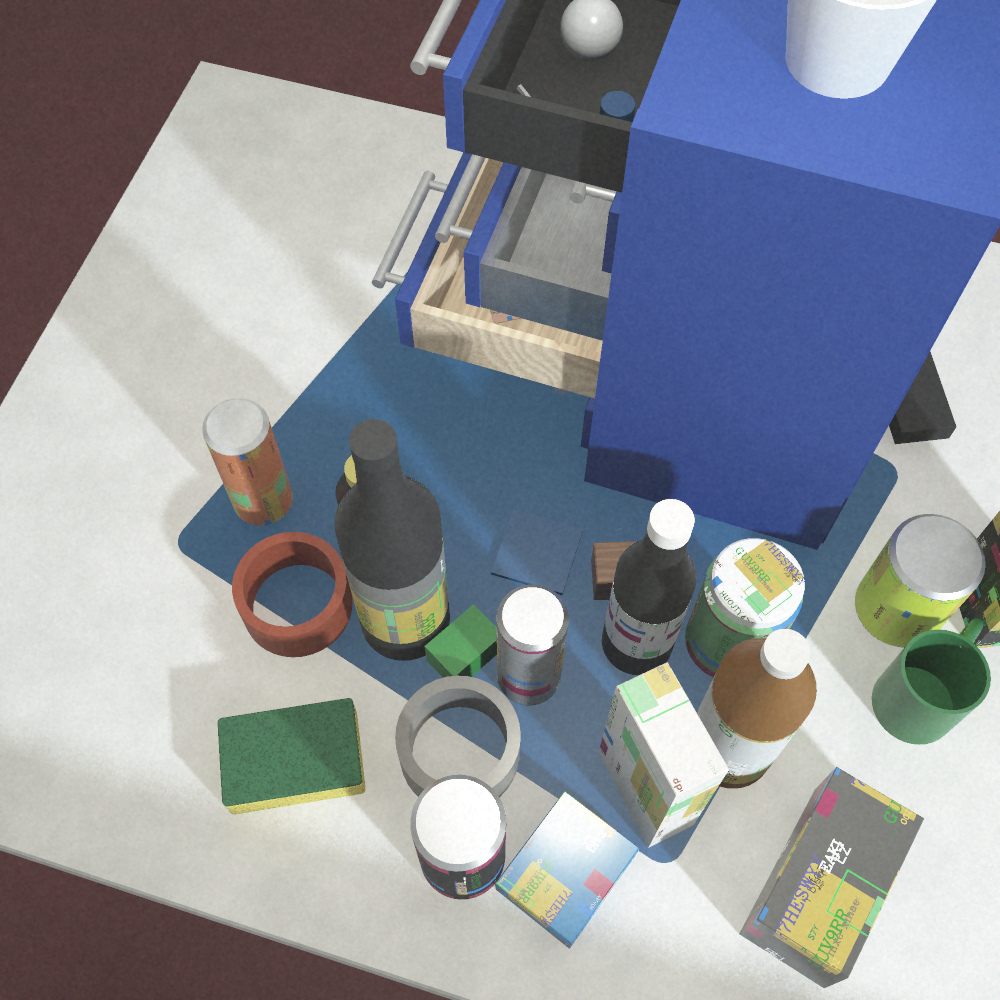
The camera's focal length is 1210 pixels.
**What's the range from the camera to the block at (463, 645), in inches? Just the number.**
38.6

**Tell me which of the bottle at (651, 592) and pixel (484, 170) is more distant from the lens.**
pixel (484, 170)

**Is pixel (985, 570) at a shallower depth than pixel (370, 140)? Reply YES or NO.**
YES

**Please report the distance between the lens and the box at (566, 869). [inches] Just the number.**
35.7

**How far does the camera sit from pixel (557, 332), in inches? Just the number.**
41.0

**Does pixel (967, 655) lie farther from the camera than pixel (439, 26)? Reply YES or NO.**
YES

